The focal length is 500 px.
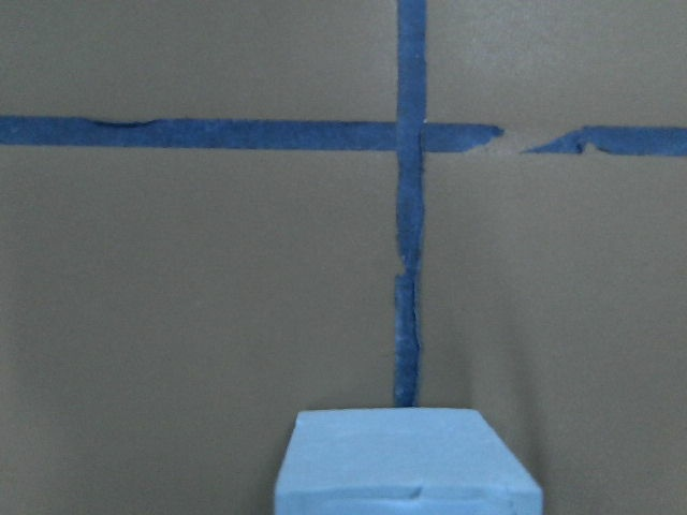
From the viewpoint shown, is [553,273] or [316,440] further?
[553,273]

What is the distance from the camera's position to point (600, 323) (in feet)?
0.558

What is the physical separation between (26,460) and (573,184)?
208 millimetres

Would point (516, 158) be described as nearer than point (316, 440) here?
No

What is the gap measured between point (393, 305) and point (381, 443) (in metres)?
0.049

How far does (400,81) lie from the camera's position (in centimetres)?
17.0

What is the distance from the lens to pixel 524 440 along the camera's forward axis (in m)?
0.169

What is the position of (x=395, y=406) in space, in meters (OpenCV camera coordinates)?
(0.017, 0.051, 0.169)

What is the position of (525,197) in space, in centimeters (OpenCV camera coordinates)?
(6.2, -2.0, 17.0)

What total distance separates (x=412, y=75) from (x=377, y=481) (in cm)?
12.8

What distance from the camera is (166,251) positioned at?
168 mm

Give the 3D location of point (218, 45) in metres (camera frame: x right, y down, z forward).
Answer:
(-0.043, -0.072, 0.170)

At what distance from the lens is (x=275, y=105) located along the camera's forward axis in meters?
0.170

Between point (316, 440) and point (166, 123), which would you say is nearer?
point (316, 440)

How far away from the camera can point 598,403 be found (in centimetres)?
17.0

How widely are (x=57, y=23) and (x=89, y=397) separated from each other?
0.420ft

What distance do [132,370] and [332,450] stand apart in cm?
7.8

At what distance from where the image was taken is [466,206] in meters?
0.170

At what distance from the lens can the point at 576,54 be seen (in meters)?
0.172

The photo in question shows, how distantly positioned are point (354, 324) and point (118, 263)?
0.083 meters

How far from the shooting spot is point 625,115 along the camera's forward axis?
0.171 m
